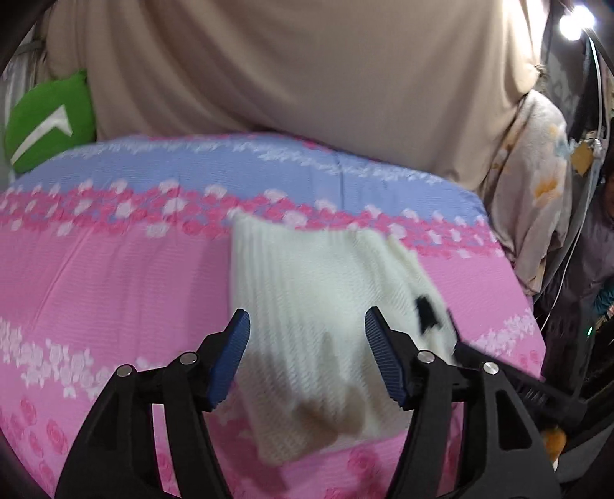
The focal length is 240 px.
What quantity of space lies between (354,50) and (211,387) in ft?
1.970

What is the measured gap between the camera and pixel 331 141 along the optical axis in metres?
0.556

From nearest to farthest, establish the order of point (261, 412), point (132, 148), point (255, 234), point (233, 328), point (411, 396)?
point (411, 396) → point (233, 328) → point (261, 412) → point (255, 234) → point (132, 148)

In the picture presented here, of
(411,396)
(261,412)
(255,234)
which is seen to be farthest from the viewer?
(255,234)

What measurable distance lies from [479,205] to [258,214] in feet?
2.080

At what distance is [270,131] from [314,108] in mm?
138

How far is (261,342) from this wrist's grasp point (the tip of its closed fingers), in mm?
63

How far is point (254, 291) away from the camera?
0.199 metres

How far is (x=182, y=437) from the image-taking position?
0.040 m

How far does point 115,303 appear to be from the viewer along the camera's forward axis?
0.199 metres

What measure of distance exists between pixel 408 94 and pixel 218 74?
0.446m

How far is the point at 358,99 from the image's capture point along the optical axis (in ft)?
1.536

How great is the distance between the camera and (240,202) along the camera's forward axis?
1.198ft

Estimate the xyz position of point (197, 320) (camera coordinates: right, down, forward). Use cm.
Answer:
(-11.3, 7.2, 22.2)

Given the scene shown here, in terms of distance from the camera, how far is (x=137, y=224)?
0.925ft

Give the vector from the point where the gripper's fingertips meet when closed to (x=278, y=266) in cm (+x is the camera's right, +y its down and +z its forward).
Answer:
(-2.6, -2.0, 9.1)

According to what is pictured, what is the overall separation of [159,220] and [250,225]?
0.156 metres

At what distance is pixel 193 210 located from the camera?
330 millimetres

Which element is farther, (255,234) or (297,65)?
(297,65)

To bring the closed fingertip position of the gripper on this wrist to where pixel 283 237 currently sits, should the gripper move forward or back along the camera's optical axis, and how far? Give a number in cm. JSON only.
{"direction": "forward", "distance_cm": 12.9}

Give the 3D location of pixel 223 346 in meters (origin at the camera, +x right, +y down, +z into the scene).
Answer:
(-0.032, 0.037, 0.083)

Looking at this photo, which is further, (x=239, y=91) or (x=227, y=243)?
(x=239, y=91)

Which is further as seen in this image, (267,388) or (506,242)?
(506,242)

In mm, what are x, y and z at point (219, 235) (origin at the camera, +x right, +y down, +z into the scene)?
(-119, -22, 312)

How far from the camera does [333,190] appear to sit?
0.451 metres

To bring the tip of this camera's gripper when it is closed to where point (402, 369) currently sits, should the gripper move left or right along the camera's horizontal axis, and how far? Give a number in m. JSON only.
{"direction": "right", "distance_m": 0.034}

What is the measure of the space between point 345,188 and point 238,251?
301mm
